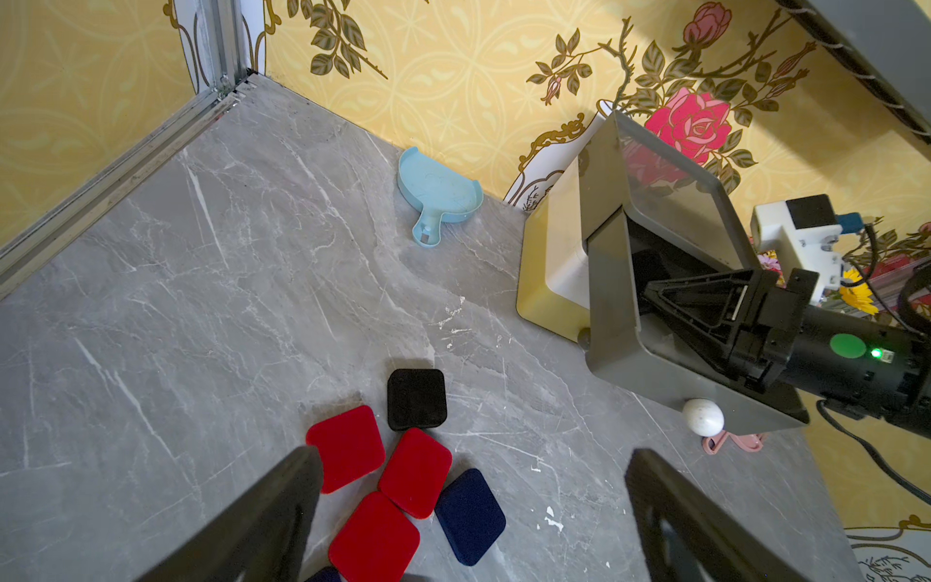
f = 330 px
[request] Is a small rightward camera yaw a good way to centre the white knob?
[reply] Yes.
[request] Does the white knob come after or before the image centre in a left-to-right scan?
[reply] After.
